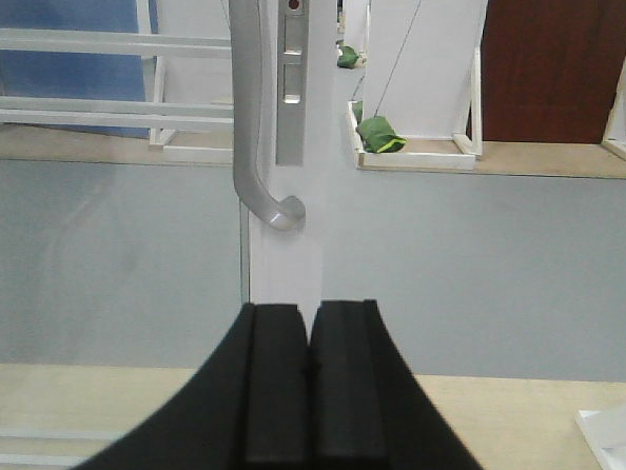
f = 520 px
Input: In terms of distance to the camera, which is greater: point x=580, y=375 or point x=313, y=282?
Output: point x=580, y=375
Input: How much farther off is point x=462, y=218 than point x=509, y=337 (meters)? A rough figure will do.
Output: 0.7
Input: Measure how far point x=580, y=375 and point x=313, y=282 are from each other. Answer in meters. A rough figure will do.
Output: 1.2
